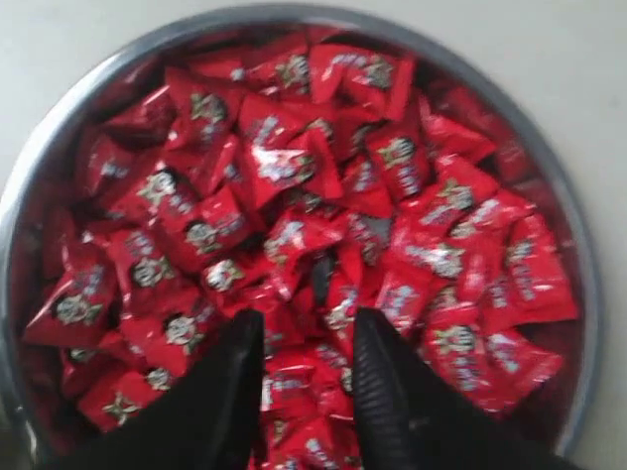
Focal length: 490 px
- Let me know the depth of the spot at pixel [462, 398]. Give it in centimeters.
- Approx. 7.9 centimeters
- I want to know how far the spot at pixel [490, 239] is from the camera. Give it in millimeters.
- Approx. 216 millimeters
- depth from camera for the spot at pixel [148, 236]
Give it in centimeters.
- Approx. 20.3 centimeters
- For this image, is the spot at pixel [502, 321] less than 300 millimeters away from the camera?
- Yes
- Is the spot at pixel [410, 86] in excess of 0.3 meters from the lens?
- No
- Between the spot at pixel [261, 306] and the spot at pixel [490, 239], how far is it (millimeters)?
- Approx. 104 millimeters
